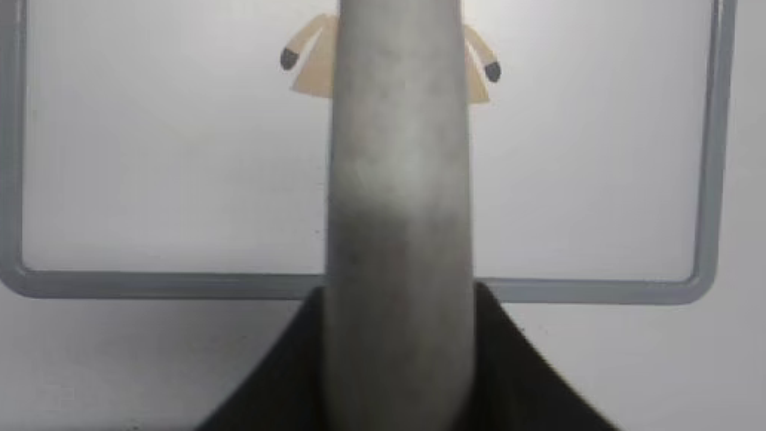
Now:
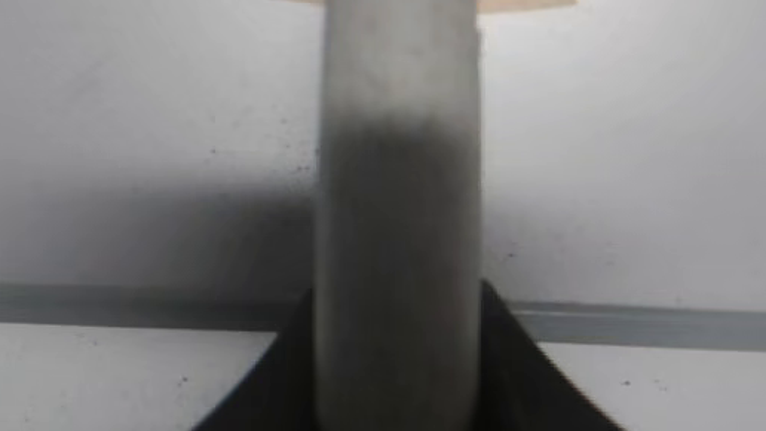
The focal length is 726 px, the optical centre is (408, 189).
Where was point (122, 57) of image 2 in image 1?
[220, 131]
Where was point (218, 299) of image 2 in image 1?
[276, 281]
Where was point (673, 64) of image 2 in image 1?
[544, 135]
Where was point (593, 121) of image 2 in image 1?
[501, 167]
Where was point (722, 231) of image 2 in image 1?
[575, 230]
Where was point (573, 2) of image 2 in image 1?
[488, 100]
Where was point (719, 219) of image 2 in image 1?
[573, 223]
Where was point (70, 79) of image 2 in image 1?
[186, 145]
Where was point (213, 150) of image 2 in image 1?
[275, 188]
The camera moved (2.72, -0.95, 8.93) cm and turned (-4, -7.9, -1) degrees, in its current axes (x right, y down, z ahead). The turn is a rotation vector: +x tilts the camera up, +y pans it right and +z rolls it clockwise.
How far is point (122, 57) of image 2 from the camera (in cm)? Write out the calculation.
In image 1: (220, 131)
Lens distortion: small
Corrected for the turn = (220, 131) rotated by (4, 7.9, 1) degrees = (324, 79)
Parallax in x = 324 - 122 = 202 px
Pixels from centre = 324 - 408 = -84 px
Depth = (focal length · move right - pixels from centre · move ahead) / parallax = (726 · 2.72 - (-84) · 8.93) / 202 = (1974.72 - (-750.12)) / 202 = 2724.84 / 202 = 13.5 cm
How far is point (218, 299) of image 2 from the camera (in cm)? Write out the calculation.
In image 1: (276, 281)
Lens distortion: small
Corrected for the turn = (276, 281) rotated by (4, 7.9, 1) degrees = (377, 227)
Parallax in x = 377 - 218 = 159 px
Pixels from centre = 377 - 408 = -31 px
Depth = (focal length · move right - pixels from centre · move ahead) / parallax = (726 · 2.72 - (-31) · 8.93) / 159 = (1974.72 - (-276.83)) / 159 = 2251.55 / 159 = 14.2 cm
